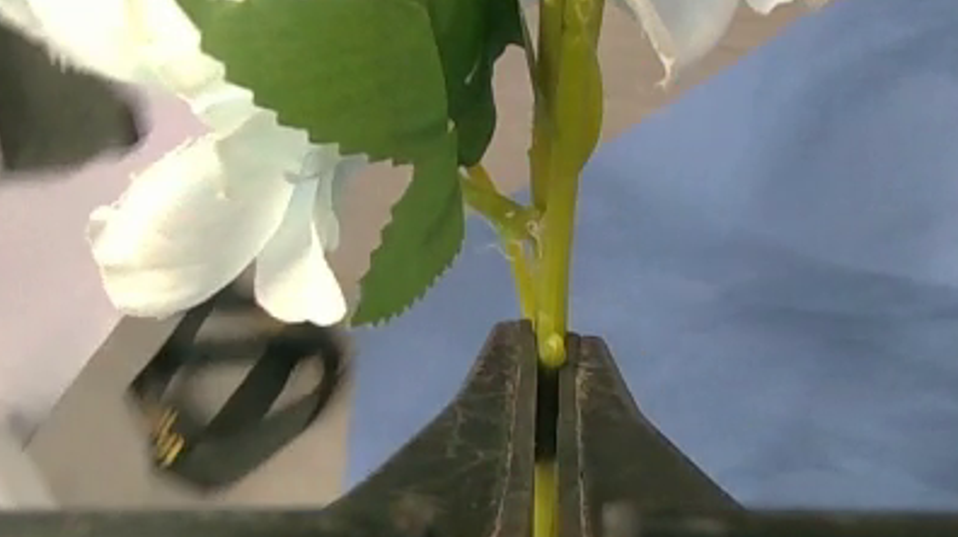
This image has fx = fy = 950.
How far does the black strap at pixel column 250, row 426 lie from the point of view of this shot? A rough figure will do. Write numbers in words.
fifty-seven centimetres
